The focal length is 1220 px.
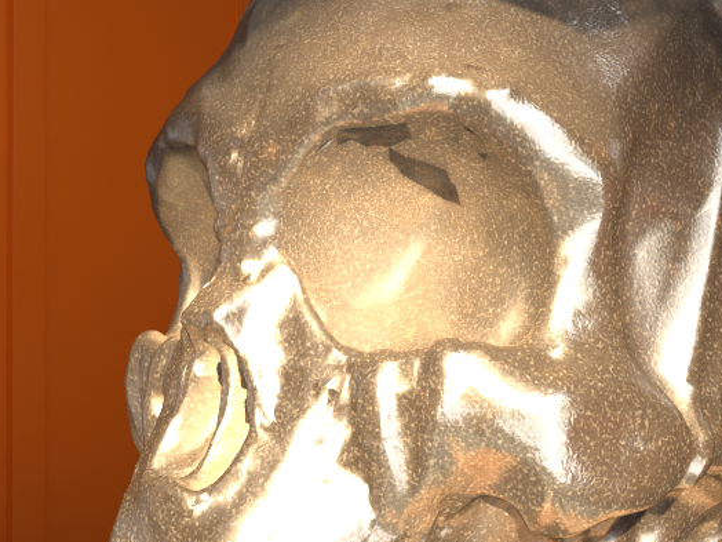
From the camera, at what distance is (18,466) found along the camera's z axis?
316cm

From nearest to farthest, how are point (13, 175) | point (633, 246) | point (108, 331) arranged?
point (633, 246) < point (13, 175) < point (108, 331)

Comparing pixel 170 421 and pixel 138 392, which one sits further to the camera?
pixel 138 392

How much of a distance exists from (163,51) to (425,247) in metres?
3.45

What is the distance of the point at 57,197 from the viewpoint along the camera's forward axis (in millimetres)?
3277

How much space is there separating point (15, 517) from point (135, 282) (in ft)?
2.35

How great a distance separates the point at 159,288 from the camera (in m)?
3.52

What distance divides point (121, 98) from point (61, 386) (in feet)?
2.68

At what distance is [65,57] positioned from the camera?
331cm

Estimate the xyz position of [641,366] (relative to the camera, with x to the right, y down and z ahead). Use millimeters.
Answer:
(46, 15, 198)

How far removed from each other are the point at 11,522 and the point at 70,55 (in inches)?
48.6

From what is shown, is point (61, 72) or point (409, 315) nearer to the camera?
point (409, 315)

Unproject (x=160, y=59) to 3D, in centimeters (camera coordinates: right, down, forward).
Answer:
(-58, -61, 355)

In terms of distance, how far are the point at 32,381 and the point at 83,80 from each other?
0.82 m

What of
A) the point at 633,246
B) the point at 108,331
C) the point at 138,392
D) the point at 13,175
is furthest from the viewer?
the point at 108,331

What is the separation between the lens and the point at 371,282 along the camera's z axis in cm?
21

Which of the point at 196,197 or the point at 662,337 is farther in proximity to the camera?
the point at 196,197

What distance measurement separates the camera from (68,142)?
3.31m

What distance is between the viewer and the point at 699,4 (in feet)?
0.69

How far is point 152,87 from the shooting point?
3.52 metres

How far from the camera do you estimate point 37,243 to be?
10.6 ft

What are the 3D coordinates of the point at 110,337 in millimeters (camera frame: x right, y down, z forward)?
(-688, 181, 3395)

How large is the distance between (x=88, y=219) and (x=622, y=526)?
3.25m
